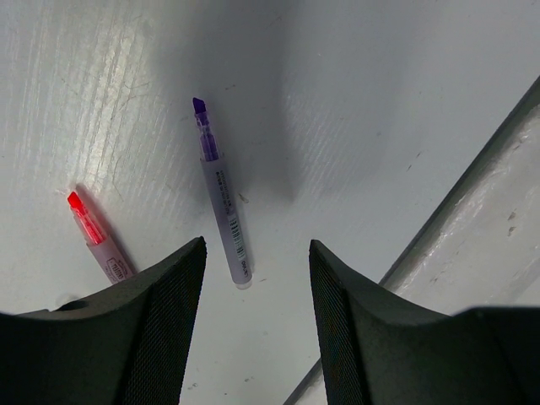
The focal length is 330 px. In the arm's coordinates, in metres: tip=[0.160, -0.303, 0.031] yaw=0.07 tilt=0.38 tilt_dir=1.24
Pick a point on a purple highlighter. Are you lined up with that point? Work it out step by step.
Purple highlighter: at (221, 192)
Where the gripper would land: (250, 214)
Error right in the picture ≈ -0.014 m
Error up in the picture ≈ 0.017 m
Picture right, in the arm's axes = (cos(yaw), sin(yaw)) = (cos(0.07), sin(0.07)) = (0.998, 0.070)
Picture up, in the arm's axes = (-sin(yaw), cos(yaw)) = (-0.070, 0.998)
Move = error right · picture right + error up · picture up = -0.014 · (0.998, 0.070) + 0.017 · (-0.070, 0.998) = (-0.015, 0.016) m
New position = tip + move = (0.160, -0.303) + (-0.015, 0.016) = (0.145, -0.287) m
Length of the move = √((-0.015)² + 0.016²) = 0.022 m
Lined up (within 0.02 m)? 0.022 ≥ 0.02, so no
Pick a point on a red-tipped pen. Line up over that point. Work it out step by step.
Red-tipped pen: at (97, 238)
Where the gripper would land: (250, 214)
Error right in the picture ≈ -0.074 m
Error up in the picture ≈ -0.003 m
Picture right, in the arm's axes = (cos(yaw), sin(yaw)) = (cos(0.07), sin(0.07)) = (0.998, 0.070)
Picture up, in the arm's axes = (-sin(yaw), cos(yaw)) = (-0.070, 0.998)
Move = error right · picture right + error up · picture up = -0.074 · (0.998, 0.070) + (-0.003) · (-0.070, 0.998) = (-0.074, -0.008) m
New position = tip + move = (0.160, -0.303) + (-0.074, -0.008) = (0.086, -0.311) m
Length of the move = √((-0.074)² + (-0.008)²) = 0.074 m
Lined up already (within 0.02 m)? 0.074 ≥ 0.02, so no
